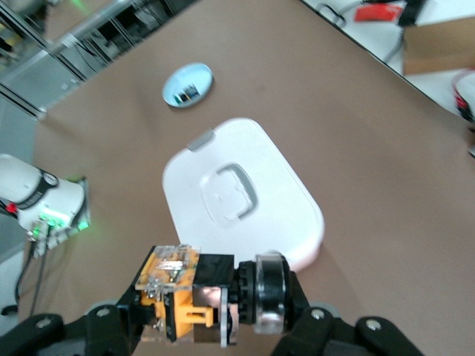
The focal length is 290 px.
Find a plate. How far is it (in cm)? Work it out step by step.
Position in the image: (187, 87)
Edges: (169, 104), (207, 67)
Apparent span = sqrt((207 - 169)^2 + (104 - 67)^2) = 53 px
Real span ≈ 18.4 cm
Depth = focal length * real span / apparent span = 290 * 18.4 / 53 = 100.7 cm
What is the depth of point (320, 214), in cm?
44.8
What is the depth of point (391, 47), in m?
0.749
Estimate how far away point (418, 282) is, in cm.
48.6
